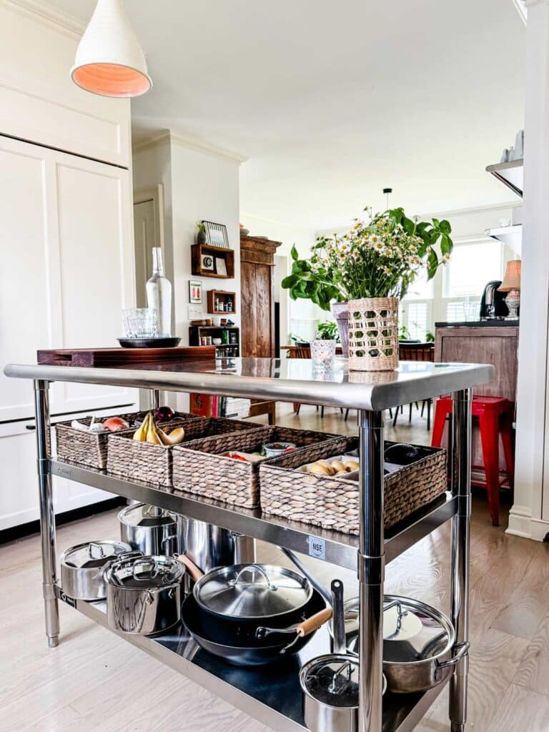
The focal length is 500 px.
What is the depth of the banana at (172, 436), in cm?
151.4
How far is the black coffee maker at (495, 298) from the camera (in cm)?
382.0
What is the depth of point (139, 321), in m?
1.54
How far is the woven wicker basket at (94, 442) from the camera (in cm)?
155.7
